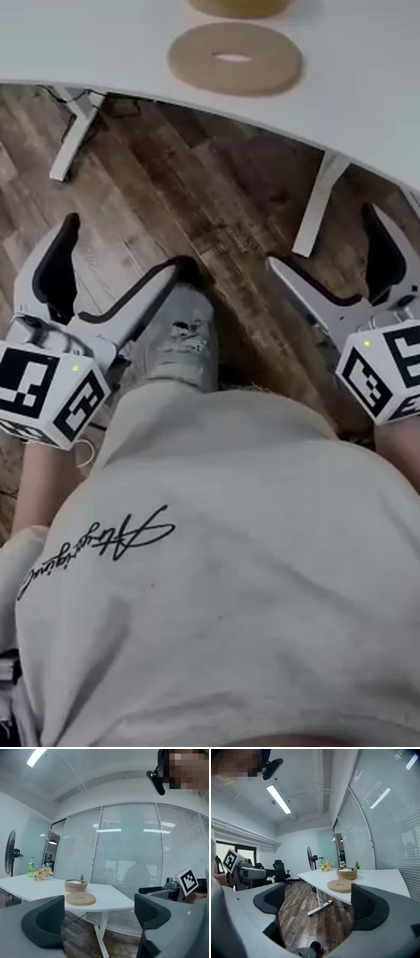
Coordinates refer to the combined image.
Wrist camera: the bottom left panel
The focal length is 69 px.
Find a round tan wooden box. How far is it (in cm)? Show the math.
Pixel: (75, 885)
Endpoints: (64, 885), (87, 885)
Size in the image = 87 − 64 = 23 px
Actual size ≈ 19.6 cm
Depth = focal length × actual size ÷ size in the image = 69 × 19.6 ÷ 23 = 58.8 cm
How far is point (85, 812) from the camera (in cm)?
150.4
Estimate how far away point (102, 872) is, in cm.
112.2
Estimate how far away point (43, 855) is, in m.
1.955
